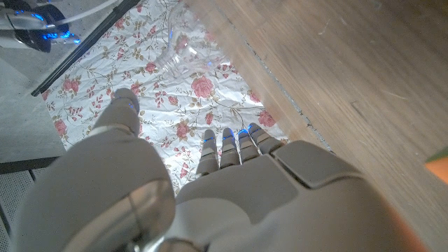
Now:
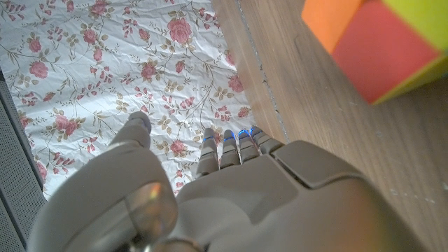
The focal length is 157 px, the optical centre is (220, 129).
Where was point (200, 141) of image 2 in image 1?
hidden
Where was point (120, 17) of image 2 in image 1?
[152, 92]
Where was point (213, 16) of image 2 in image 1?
[229, 65]
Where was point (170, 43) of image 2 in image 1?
[196, 100]
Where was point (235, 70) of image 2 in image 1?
[262, 106]
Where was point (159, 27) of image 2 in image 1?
[185, 90]
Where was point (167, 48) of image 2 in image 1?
[195, 105]
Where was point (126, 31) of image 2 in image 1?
[158, 102]
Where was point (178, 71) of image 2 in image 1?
[209, 122]
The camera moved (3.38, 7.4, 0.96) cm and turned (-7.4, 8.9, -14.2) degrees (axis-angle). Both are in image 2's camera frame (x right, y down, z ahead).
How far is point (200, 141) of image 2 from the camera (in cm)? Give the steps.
In image 1: hidden, so can't triangulate
Estimated depth ~ 55.4 cm
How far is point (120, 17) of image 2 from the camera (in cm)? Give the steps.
In image 1: (152, 92)
Lens distortion: small, but non-square pixels can throw off triangulation
Estimated depth ~ 56.4 cm
